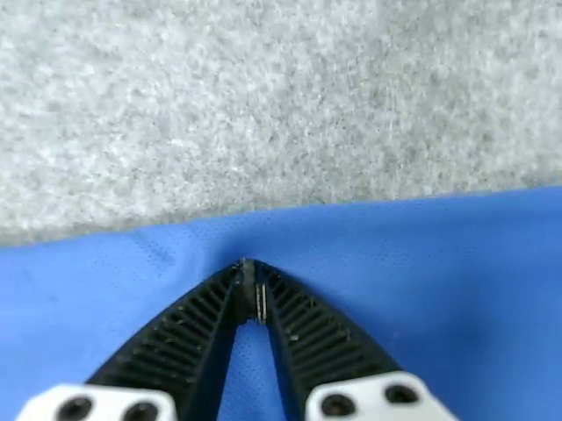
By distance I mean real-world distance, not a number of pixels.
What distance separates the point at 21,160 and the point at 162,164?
4.2 centimetres

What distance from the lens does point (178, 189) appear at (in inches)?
4.95

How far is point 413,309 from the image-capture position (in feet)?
0.414

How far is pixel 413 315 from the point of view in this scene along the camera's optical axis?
0.415ft

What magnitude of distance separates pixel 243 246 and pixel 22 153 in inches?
2.87

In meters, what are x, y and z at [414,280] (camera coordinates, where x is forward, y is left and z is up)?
(0.126, -0.045, -0.023)

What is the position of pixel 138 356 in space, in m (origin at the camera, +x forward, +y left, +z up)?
(0.088, 0.029, -0.033)

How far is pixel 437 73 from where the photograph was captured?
13.0cm

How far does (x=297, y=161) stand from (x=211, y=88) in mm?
36

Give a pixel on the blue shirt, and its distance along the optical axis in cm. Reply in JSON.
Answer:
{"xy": [421, 264], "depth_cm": 12.5}

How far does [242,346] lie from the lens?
0.397 feet

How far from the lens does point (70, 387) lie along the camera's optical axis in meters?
0.074

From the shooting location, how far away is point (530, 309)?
127 mm

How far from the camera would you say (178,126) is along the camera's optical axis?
125 mm

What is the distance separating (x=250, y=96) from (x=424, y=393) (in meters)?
0.093
